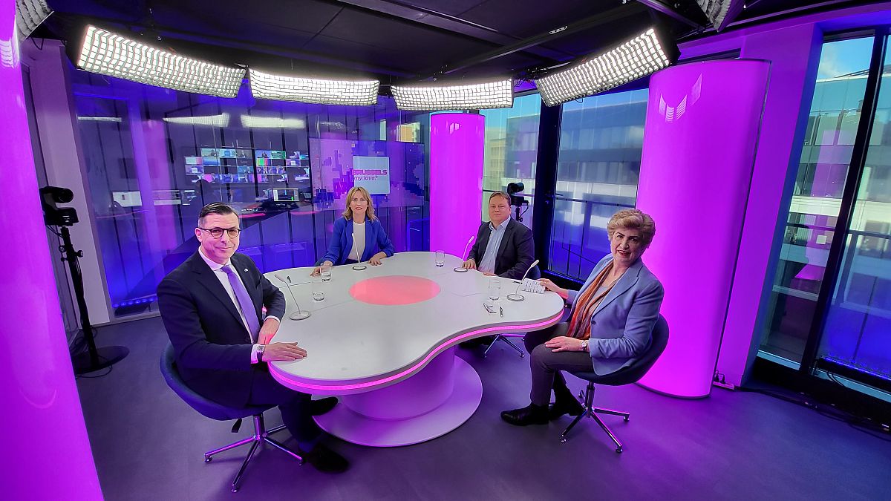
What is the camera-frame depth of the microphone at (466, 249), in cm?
346.9
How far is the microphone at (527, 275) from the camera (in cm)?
271.5
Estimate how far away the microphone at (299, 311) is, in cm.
237.4
